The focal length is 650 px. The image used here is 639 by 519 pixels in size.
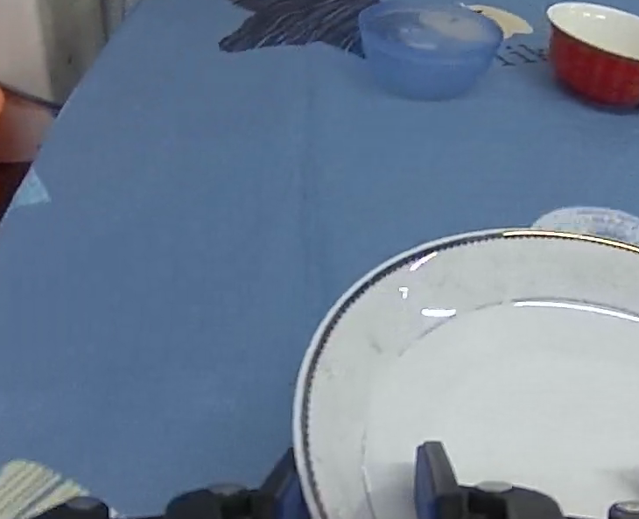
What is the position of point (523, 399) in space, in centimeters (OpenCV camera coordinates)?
(6.1, 4.2, 18.6)

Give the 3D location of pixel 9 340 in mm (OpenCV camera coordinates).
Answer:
(-143, 35, 275)

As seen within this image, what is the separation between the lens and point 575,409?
0.18 metres

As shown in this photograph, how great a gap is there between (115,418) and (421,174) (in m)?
0.22

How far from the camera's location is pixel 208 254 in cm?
31.9

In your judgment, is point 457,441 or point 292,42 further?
point 292,42

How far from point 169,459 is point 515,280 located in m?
0.14

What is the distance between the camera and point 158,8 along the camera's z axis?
588mm

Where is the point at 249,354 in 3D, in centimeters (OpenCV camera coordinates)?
(-3.0, 3.9, 27.2)

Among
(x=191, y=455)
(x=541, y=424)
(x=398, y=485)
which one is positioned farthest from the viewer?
(x=191, y=455)

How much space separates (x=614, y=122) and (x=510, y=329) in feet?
1.00

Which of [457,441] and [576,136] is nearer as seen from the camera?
[457,441]

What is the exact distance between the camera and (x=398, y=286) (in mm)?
195

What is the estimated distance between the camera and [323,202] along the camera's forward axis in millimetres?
350

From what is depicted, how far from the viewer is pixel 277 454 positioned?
0.24 meters

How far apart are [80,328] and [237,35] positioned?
32.9 cm

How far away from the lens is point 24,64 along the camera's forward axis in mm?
636

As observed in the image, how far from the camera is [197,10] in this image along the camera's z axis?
57.5 centimetres

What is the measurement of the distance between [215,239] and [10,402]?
0.425 feet

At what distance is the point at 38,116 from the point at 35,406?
0.53m

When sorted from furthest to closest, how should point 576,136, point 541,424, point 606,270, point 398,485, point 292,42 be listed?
1. point 292,42
2. point 576,136
3. point 606,270
4. point 541,424
5. point 398,485

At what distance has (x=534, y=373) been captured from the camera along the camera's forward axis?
19.3 centimetres

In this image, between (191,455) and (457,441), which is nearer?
(457,441)
